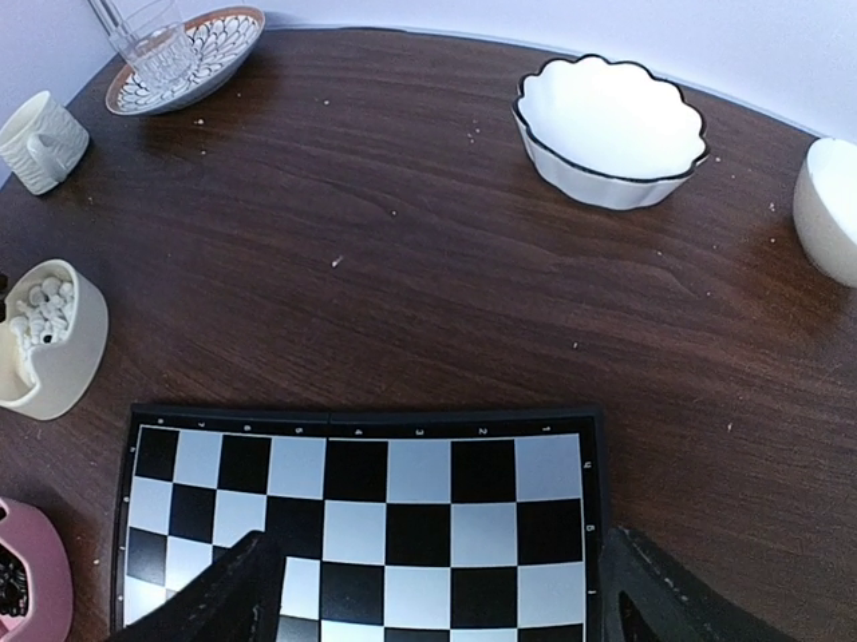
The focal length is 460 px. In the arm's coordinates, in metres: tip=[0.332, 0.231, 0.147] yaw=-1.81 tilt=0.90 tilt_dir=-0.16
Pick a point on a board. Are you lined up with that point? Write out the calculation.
Board: pixel (423, 527)
Where the gripper would land if lowered straight down: (468, 549)
Gap right in the image ≈ -0.021 m
Gap up in the image ≈ 0.011 m
Image right, in the arm's axes = (cos(yaw), sin(yaw)) = (cos(-1.81), sin(-1.81)) = (-0.237, -0.972)
Image up, in the arm's axes = (-sin(yaw), cos(yaw)) = (0.972, -0.237)
Move = gap right · image right + gap up · image up = -0.021 · (-0.237, -0.972) + 0.011 · (0.972, -0.237) = (0.016, 0.018) m
Target = tip + move = (0.332, 0.231) + (0.016, 0.018) = (0.348, 0.249) m
Length of the move = √(0.016² + 0.018²) = 0.024 m
Lined up (within 0.02 m)? 0.024 ≥ 0.02, so no
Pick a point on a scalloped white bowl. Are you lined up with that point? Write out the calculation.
Scalloped white bowl: pixel (611, 133)
Where the gripper would land if lowered straight down: (468, 549)
Gap right in the image ≈ 0.122 m
Gap up in the image ≈ 0.276 m
Image right, in the arm's axes = (cos(yaw), sin(yaw)) = (cos(-1.81), sin(-1.81)) = (-0.237, -0.972)
Image up, in the arm's axes = (-sin(yaw), cos(yaw)) = (0.972, -0.237)
Move = gap right · image right + gap up · image up = 0.122 · (-0.237, -0.972) + 0.276 · (0.972, -0.237) = (0.239, -0.184) m
Target = tip + move = (0.332, 0.231) + (0.239, -0.184) = (0.571, 0.047) m
Length of the move = √(0.239² + (-0.184)²) = 0.302 m
Lined up (within 0.02 m)? 0.302 ≥ 0.02, so no
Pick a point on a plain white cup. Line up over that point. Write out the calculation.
Plain white cup: pixel (820, 203)
Where the gripper would land if lowered straight down: (468, 549)
Gap right in the image ≈ 0.236 m
Gap up in the image ≈ 0.166 m
Image right, in the arm's axes = (cos(yaw), sin(yaw)) = (cos(-1.81), sin(-1.81)) = (-0.237, -0.972)
Image up, in the arm's axes = (-sin(yaw), cos(yaw)) = (0.972, -0.237)
Move = gap right · image right + gap up · image up = 0.236 · (-0.237, -0.972) + 0.166 · (0.972, -0.237) = (0.105, -0.269) m
Target = tip + move = (0.332, 0.231) + (0.105, -0.269) = (0.437, -0.038) m
Length of the move = √(0.105² + (-0.269)²) = 0.289 m
Lined up already (within 0.02 m)? 0.289 ≥ 0.02, so no
